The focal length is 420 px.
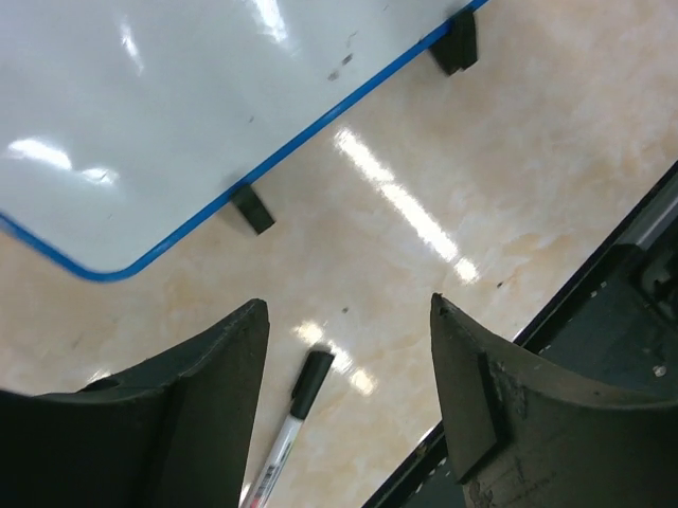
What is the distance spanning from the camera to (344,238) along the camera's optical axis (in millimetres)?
252

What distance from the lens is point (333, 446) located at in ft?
0.851

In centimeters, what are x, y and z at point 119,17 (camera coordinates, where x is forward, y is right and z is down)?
(15.3, -8.4, -8.9)

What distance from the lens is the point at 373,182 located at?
0.829ft

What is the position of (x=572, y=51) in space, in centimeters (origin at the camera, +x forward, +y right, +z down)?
(27.4, 15.3, -13.6)

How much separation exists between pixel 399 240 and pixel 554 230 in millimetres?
111

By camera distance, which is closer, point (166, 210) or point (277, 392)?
point (166, 210)

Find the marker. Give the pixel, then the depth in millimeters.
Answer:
(287,439), 252 millimeters

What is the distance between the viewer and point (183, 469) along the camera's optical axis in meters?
0.075

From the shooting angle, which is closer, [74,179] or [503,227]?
[74,179]

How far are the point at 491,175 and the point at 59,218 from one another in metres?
0.240

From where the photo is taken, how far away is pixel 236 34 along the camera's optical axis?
0.581ft

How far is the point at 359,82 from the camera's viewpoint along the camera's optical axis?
0.216 metres

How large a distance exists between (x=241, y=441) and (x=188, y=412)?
45 mm

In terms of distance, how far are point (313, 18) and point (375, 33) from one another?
3.5 cm

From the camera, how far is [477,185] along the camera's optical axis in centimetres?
26.7

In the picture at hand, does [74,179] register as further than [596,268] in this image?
No

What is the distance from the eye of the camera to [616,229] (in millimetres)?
292
